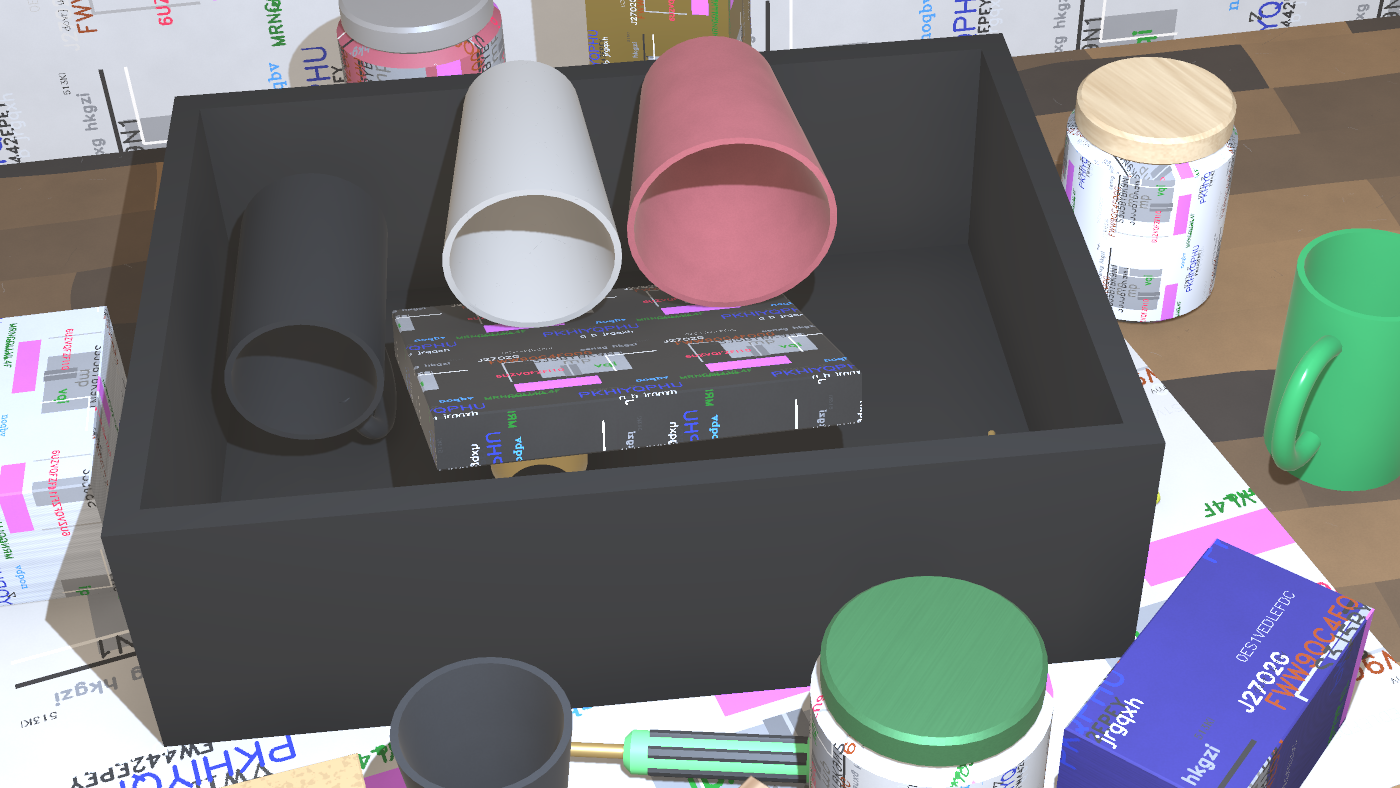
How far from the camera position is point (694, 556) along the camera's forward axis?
81.0cm

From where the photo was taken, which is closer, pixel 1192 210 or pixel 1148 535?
pixel 1148 535

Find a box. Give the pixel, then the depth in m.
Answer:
[618,377], 0.855 m

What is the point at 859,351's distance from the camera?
40.33 inches

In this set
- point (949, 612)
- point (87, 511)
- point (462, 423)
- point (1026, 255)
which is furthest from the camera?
point (1026, 255)

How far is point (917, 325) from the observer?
3.407 feet

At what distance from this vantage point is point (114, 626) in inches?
35.56

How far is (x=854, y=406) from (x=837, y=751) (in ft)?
0.566

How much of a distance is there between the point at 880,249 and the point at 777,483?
12.65 inches

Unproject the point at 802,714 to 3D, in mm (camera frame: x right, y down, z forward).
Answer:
(42, 131, 855)

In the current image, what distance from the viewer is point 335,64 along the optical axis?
4.477ft

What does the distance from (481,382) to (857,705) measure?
0.731 ft

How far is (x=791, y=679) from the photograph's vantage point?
2.830 ft

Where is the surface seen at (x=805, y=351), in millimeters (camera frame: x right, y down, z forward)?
(44, -18, 880)

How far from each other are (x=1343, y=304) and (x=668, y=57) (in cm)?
32.8

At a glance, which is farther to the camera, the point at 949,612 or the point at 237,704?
the point at 237,704

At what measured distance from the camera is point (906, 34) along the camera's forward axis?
1416 millimetres

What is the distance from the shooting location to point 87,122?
4.477 ft
